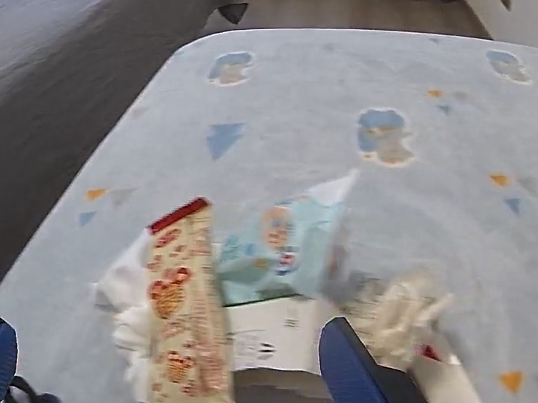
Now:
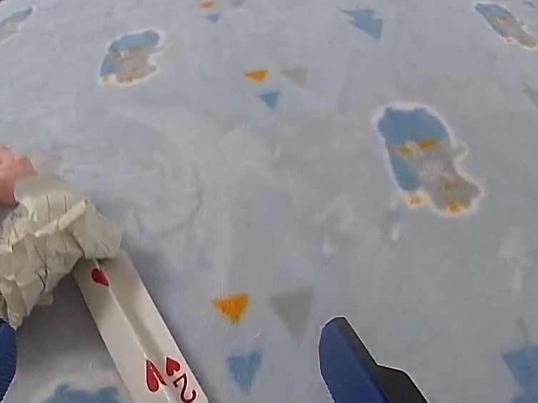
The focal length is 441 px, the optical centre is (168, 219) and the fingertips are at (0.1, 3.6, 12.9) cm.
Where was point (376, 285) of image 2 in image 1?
out of view
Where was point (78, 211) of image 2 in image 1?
[445, 301]
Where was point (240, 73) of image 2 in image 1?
[486, 175]
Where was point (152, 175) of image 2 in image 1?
[438, 262]
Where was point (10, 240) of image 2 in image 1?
[402, 322]
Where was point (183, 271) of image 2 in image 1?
[476, 350]
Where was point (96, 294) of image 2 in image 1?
[427, 367]
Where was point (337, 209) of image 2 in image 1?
out of view
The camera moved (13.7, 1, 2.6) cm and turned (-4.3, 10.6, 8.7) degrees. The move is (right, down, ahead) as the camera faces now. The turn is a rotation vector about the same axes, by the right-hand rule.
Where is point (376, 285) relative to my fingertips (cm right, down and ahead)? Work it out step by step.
In image 1: out of view, so can't triangulate
Depth ≈ 17.8 cm
Right of the camera ≈ 9.2 cm
Down from the camera ≈ 2.9 cm
From the fingertips = (right, down, depth) - fingertips = (9.2, 2.9, 17.8) - (0.1, 3.6, 12.9) = (9.1, -0.7, 4.9) cm
Between the fingers? no
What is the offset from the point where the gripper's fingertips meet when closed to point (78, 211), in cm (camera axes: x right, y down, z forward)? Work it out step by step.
In image 1: (445, 301)
Lens distortion: too large to triangulate
Depth ≈ 17.4 cm
Right of the camera = (x - centre x) * depth / focal length = (78 - 168) * 17.4 / 441 = -3.6 cm
Down from the camera = (y - centre y) * depth / focal length = (211 - 219) * 17.4 / 441 = -0.3 cm
From the fingertips = (right, down, depth) - fingertips = (-3.6, -0.3, 17.4) - (0.1, 3.6, 12.9) = (-3.7, -3.9, 4.5) cm
Between the fingers? no
